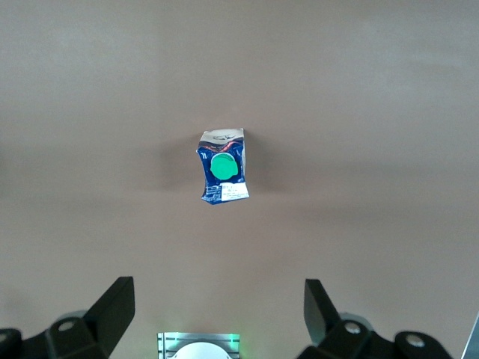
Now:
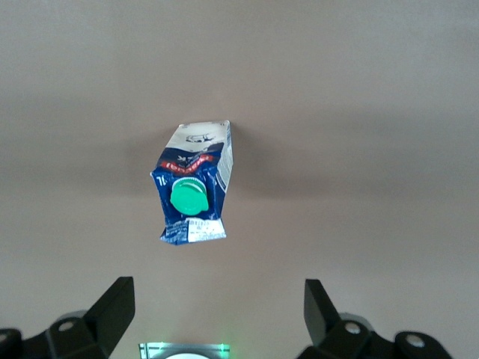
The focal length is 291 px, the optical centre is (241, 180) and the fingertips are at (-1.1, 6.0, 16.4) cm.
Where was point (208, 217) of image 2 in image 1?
[236, 181]
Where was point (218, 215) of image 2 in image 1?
[244, 179]
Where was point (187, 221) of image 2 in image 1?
[220, 186]
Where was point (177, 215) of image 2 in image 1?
[214, 180]
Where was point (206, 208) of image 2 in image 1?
[236, 173]
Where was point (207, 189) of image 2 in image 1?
[236, 161]
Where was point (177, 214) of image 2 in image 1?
[214, 179]
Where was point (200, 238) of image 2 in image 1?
[231, 197]
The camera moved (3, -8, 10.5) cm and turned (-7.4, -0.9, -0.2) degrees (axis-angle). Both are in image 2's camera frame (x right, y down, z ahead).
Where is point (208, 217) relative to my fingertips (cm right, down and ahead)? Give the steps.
In image 1: (236, 181)
Lens distortion: small
Without the rotation = (236, 181) rotated by (7.4, 0.9, 0.2) degrees = (241, 143)
Disparity in y = 143 - 217 = -74 px
Pixels from centre = 143 - 180 = -37 px
Depth = (focal length * move down - pixels from centre * move ahead) / disparity = (291 * (-8) - (-37) * 10.5) / (-74) = (-2328 - (-388.5)) / (-74) = -1939.5 / (-74) = 26.2 cm
Right of the camera = (x - centre x) * depth / focal length = (208 - 241) * 26.2 / 291 = -3.0 cm
Down from the camera = (y - centre y) * depth / focal length = (217 - 180) * 26.2 / 291 = 3.3 cm
From the fingertips = (right, down, depth) - fingertips = (-3.0, 3.3, 26.2) - (-1.1, 6.0, 16.4) = (-1.9, -2.7, 9.8) cm
If I closed now, would that point be between the fingertips? no
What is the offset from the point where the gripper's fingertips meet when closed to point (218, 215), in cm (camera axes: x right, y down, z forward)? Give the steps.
In image 1: (244, 179)
Lens distortion: small
Without the rotation = (244, 179) rotated by (7.4, 0.9, 0.2) degrees = (249, 141)
Disparity in y = 141 - 215 = -74 px
Pixels from centre = 141 - 180 = -39 px
Depth = (focal length * move down - pixels from centre * move ahead) / disparity = (291 * (-8) - (-39) * 10.5) / (-74) = (-2328 - (-409.5)) / (-74) = -1918.5 / (-74) = 25.9 cm
Right of the camera = (x - centre x) * depth / focal length = (218 - 241) * 25.9 / 291 = -2.0 cm
Down from the camera = (y - centre y) * depth / focal length = (215 - 180) * 25.9 / 291 = 3.1 cm
From the fingertips = (right, down, depth) - fingertips = (-2.0, 3.1, 25.9) - (-1.1, 6.0, 16.4) = (-0.9, -2.9, 9.5) cm
If I closed now, would that point be between the fingertips? no
